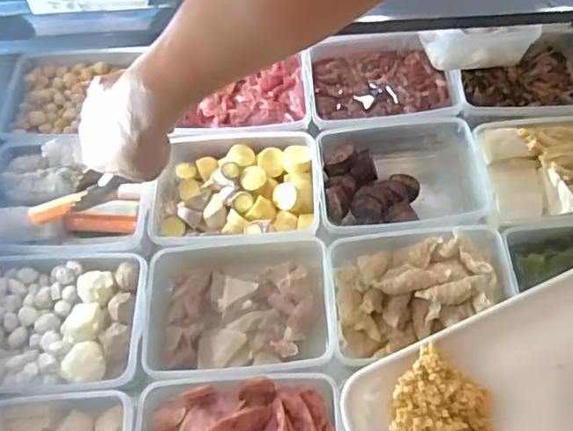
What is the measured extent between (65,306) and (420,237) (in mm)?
359

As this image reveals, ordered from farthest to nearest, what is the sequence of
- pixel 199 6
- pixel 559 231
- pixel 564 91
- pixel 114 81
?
pixel 564 91
pixel 559 231
pixel 114 81
pixel 199 6

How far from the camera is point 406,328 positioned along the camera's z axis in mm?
575

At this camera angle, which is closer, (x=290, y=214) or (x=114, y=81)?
(x=114, y=81)

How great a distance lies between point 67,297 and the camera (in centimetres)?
58.6

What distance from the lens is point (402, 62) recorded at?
709mm

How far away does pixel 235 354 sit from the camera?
575 millimetres

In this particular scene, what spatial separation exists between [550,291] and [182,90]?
0.27 m

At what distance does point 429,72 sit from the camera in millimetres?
706

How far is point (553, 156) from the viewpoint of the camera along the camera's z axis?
61.8cm

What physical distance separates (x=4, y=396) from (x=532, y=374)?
453 mm

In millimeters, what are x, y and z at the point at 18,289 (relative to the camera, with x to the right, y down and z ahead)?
(-265, 72, 600)

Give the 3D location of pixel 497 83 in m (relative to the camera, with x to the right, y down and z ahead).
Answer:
(0.267, -0.166, 0.698)

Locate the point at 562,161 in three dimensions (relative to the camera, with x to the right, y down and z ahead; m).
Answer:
(0.307, -0.060, 0.615)

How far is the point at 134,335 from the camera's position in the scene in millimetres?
556

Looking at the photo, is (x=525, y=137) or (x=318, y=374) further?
(x=525, y=137)

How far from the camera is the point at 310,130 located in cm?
64.8

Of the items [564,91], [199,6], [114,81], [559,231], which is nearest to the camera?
[199,6]

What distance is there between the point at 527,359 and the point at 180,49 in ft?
0.96

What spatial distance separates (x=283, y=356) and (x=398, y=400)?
0.23 metres

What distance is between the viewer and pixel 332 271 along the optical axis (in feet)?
1.90

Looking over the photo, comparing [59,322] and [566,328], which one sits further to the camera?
[59,322]

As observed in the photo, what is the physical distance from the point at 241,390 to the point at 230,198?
7.76 inches
